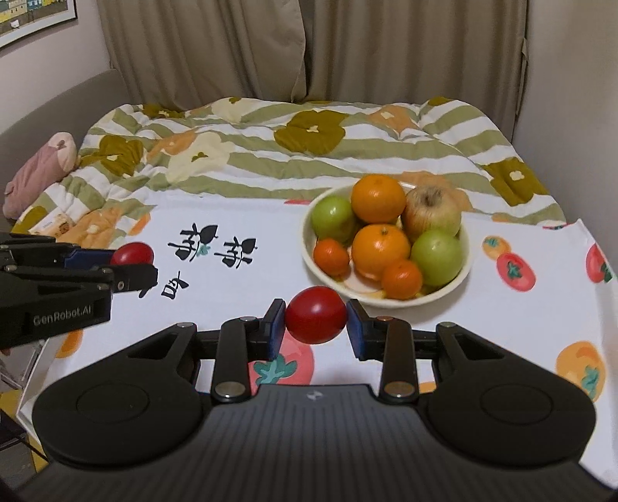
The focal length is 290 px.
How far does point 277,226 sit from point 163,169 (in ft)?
2.378

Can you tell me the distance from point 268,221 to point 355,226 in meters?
0.126

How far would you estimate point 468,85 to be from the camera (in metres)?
1.075

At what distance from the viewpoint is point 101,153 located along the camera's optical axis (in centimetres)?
90.6

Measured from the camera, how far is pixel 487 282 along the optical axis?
0.287 metres

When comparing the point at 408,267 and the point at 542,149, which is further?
the point at 542,149

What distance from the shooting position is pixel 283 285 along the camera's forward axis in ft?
1.005

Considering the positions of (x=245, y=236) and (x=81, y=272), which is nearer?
(x=81, y=272)

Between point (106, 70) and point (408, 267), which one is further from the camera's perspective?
point (106, 70)

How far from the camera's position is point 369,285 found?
0.293m

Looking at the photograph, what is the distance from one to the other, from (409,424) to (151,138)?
4.280 ft

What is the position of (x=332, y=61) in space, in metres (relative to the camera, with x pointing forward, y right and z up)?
(1.118, 0.086, 0.795)

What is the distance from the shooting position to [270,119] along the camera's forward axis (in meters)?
1.073

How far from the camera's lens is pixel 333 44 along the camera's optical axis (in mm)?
1056

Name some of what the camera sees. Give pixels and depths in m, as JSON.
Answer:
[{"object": "white printed cloth", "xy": [502, 328], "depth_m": 0.242}, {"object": "cream bowl", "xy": [386, 301], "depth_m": 0.242}]

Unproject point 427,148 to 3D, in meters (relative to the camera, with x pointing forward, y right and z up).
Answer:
(0.782, 0.340, 0.267)

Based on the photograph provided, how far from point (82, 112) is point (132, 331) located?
4.373 ft

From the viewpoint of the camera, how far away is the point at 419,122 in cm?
105.3
